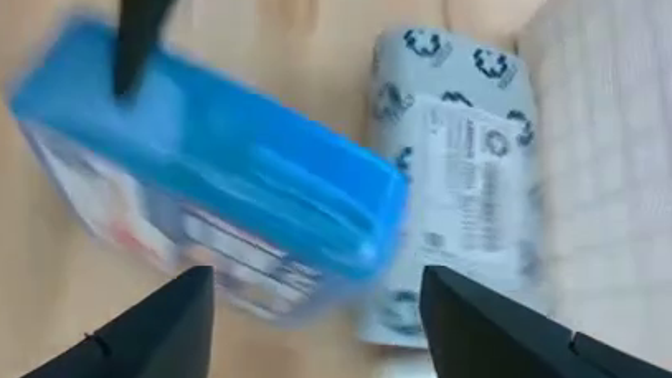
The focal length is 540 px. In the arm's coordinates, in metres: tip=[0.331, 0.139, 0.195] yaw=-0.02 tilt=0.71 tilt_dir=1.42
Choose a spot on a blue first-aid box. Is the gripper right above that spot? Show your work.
Blue first-aid box: pixel (203, 175)
Spot straight below the gripper: (258, 362)
Gap right in the image ≈ -0.029 m
Gap up in the image ≈ 0.044 m
Image right, in the arm's axes = (cos(yaw), sin(yaw)) = (cos(-0.02), sin(-0.02)) = (1.000, -0.020)
Image up, in the arm's axes = (-sin(yaw), cos(yaw)) = (0.020, 1.000)
Move = gap right · image right + gap up · image up = -0.029 · (1.000, -0.020) + 0.044 · (0.020, 1.000) = (-0.028, 0.045) m
New position = tip + move = (0.331, 0.139) + (-0.028, 0.045) = (0.303, 0.184) m
Length of the move = √((-0.028)² + 0.045²) = 0.053 m
Lined up (within 0.02 m)? 0.053 ≥ 0.02, so no
